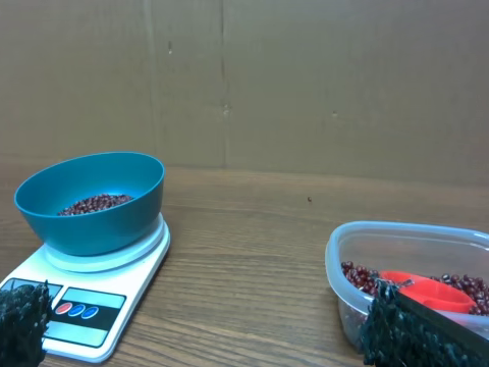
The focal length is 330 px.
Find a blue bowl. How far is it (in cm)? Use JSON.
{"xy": [114, 172], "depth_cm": 45.9}
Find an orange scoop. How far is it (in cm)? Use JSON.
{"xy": [435, 295], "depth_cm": 25.4}
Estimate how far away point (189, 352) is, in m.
0.288
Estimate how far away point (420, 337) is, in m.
0.074
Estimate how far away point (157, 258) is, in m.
0.373
